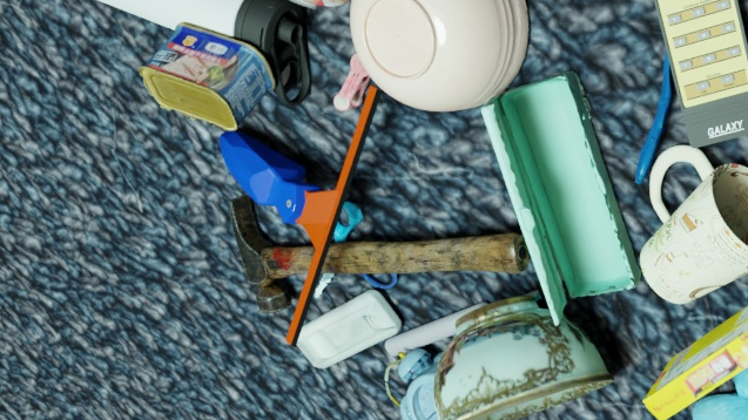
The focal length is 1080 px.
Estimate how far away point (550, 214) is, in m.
0.829
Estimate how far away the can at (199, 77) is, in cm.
92.1
